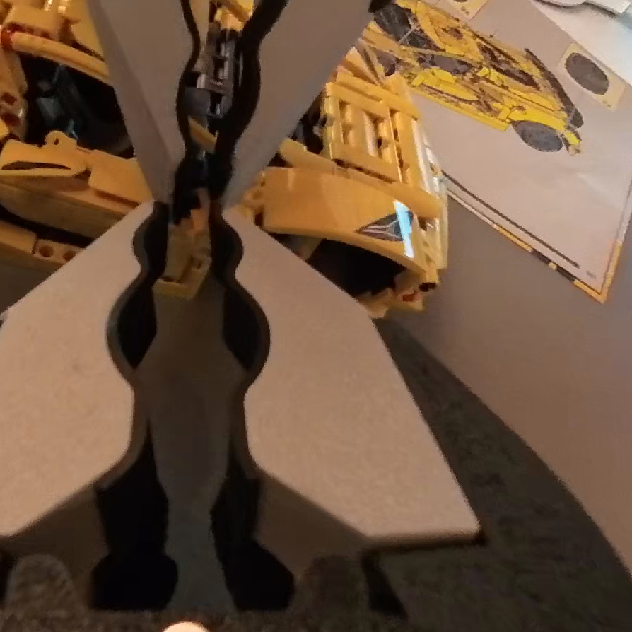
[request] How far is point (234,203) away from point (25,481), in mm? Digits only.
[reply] 100
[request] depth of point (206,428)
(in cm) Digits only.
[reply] 17.4
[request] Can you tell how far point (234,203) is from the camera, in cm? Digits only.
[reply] 15.1
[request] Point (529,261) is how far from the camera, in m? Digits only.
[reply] 0.279
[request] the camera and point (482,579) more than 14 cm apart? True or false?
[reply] False
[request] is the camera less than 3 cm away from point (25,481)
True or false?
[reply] False
